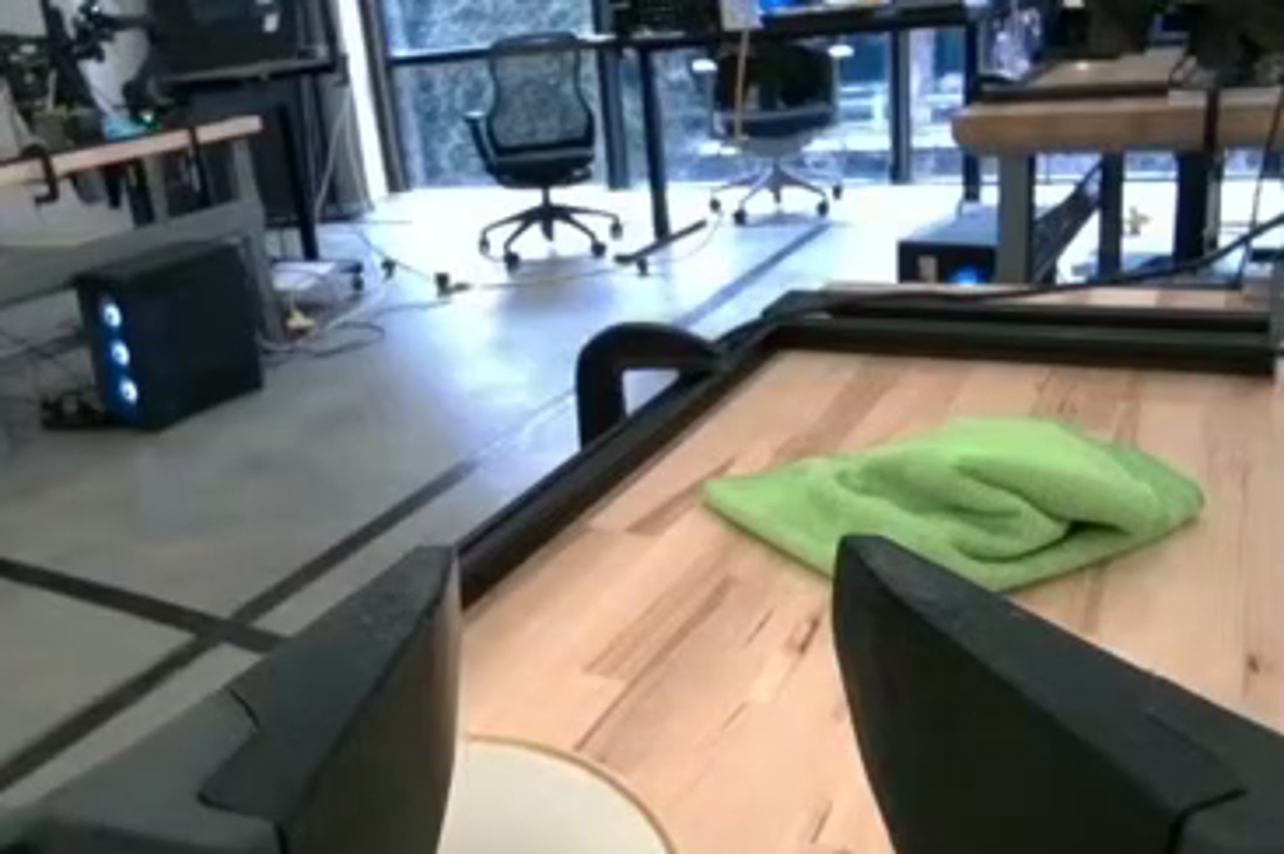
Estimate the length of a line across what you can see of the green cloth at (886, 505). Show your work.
Actual span: about 21.8 cm
Edge pixels: (711, 505), (1201, 505)
Span in pixels = 1201 - 711 = 490 px
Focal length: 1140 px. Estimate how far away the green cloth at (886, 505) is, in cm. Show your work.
Distance = focal length * actual span / span in pixels = 1140 * 21.8 / 490 = 50.7 cm
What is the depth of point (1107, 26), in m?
0.54
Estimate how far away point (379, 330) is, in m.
4.28
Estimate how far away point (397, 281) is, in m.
4.97
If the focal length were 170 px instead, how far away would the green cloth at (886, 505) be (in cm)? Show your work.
Distance = focal length * actual span / span in pixels = 170 * 21.8 / 490 = 7.6 cm
